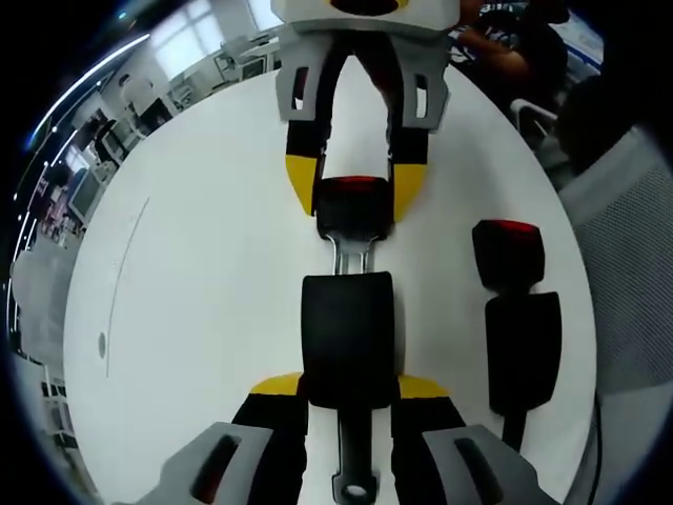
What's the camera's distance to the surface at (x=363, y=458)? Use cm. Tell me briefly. 9.8 cm.
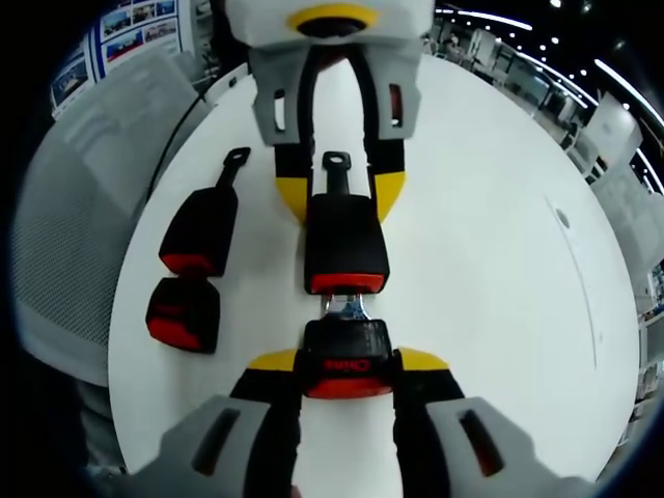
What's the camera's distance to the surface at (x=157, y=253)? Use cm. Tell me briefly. 15.0 cm.
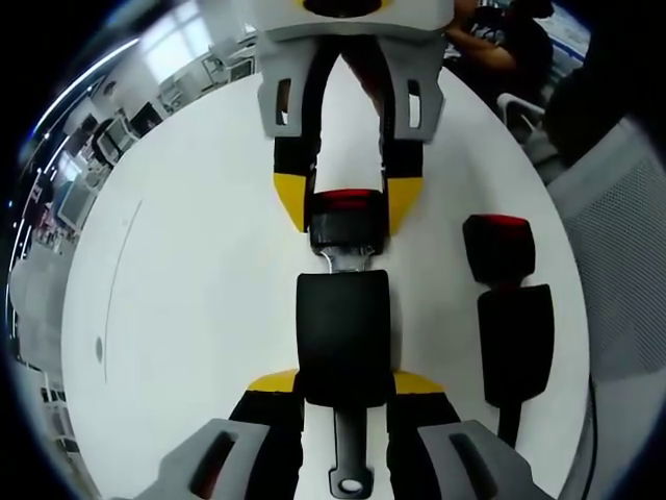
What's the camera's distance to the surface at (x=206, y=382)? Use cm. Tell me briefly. 12.7 cm.
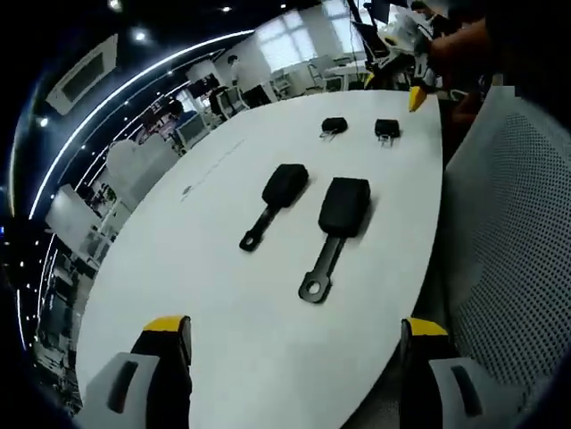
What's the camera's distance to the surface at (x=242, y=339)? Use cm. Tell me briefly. 17.2 cm.
